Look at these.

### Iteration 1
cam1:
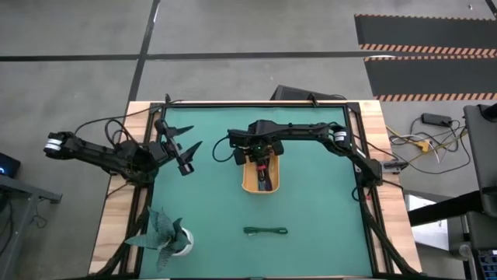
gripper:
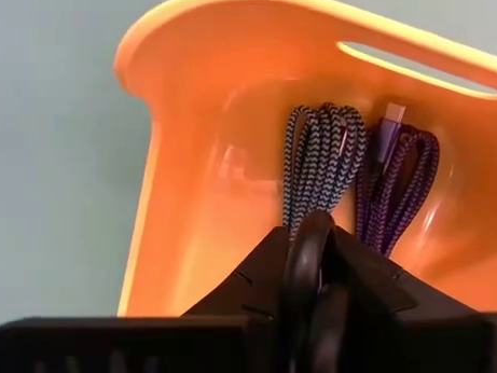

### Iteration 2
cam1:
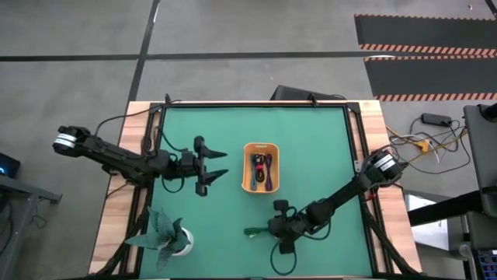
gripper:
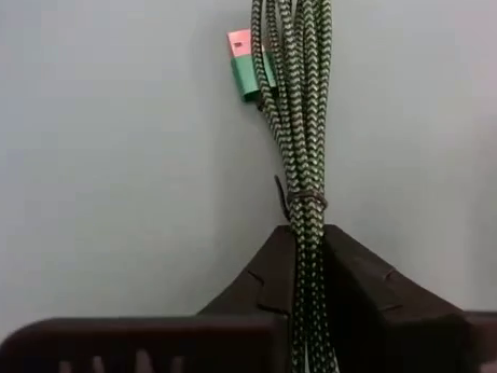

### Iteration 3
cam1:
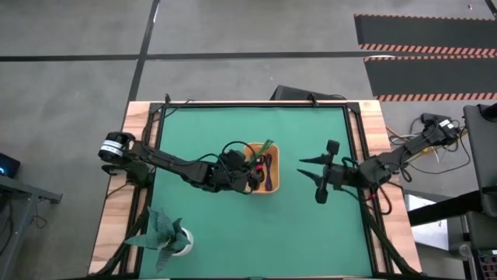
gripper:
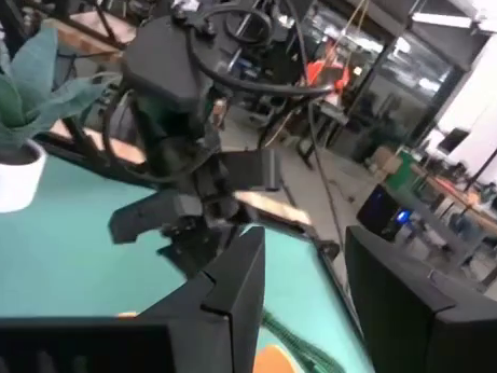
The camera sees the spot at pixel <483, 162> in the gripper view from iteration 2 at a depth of 11.8 centimeters.
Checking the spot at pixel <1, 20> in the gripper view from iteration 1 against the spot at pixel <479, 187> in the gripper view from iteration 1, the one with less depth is the spot at pixel <479, 187> in the gripper view from iteration 1.
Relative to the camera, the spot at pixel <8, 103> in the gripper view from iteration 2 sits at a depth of 12.7 centimeters.
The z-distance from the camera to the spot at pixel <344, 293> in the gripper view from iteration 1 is 7.9 centimeters.
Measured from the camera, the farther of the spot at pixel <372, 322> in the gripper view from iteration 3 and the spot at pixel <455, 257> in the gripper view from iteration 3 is the spot at pixel <455, 257> in the gripper view from iteration 3.
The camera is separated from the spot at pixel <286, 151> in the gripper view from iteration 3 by 447.8 centimeters.
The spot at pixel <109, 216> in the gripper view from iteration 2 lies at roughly 11.8 centimeters from the camera.
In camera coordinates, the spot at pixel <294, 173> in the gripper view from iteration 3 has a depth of 389.9 centimeters.
